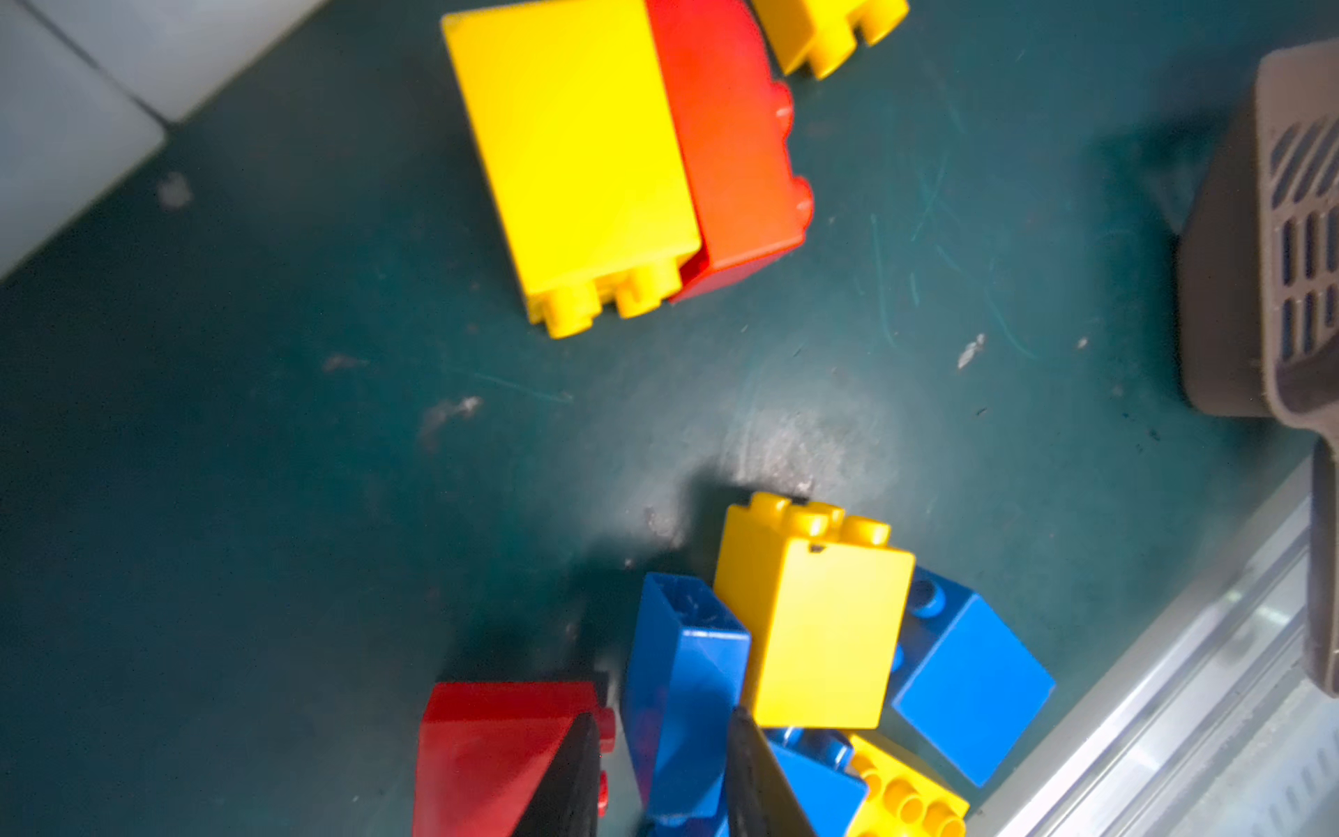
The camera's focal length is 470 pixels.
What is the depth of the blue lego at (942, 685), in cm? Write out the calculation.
True size ≈ 3.2 cm
Edges: (908, 722), (1002, 621)
Apparent size = √((1002 - 908)² + (722 - 621)²) = 138 px
Depth = focal length · true size / apparent size = 470 · 3.2 / 138 = 10.9 cm
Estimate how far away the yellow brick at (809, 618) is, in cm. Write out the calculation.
True size ≈ 3.8 cm
Edges: (724, 602), (897, 635)
Apparent size = √((897 - 724)² + (635 - 602)²) = 176 px
Depth = focal length · true size / apparent size = 470 · 3.8 / 176 = 10.1 cm
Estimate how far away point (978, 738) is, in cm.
11.4
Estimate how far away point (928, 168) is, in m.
0.126
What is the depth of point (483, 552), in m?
0.111
